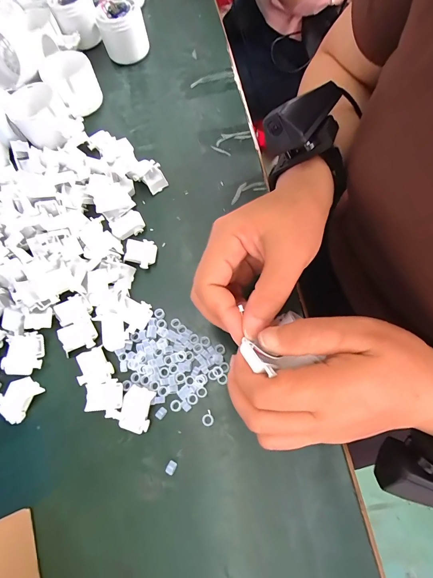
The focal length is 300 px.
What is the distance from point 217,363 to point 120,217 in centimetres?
17.7

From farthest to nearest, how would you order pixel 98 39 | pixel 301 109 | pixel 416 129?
1. pixel 98 39
2. pixel 301 109
3. pixel 416 129

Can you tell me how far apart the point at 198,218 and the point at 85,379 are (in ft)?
0.617

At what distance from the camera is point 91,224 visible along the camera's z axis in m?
0.305

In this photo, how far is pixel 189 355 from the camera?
26.2 cm

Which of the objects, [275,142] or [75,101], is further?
[75,101]

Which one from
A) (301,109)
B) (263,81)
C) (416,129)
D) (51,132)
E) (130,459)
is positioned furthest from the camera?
(263,81)

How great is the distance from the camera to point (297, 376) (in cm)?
17.3

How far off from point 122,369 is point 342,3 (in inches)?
30.27

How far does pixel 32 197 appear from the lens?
30.8cm

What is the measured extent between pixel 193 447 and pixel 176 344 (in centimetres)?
8.2

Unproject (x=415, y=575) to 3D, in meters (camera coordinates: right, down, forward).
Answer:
(0.491, 0.706, 0.745)

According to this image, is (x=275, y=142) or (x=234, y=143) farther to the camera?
(x=234, y=143)

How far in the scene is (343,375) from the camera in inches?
6.51

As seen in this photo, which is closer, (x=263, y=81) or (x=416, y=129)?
(x=416, y=129)

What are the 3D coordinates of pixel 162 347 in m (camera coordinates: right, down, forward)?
(-0.047, 0.051, 0.263)

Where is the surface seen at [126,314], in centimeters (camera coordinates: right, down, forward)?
(-8.1, 2.3, 27.1)

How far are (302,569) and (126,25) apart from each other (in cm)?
57.7

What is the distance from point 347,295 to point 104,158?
0.306 m

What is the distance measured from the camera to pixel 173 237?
1.022 feet

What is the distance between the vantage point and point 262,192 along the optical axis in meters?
0.324

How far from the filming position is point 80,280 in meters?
0.281

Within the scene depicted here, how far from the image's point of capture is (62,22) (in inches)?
15.76
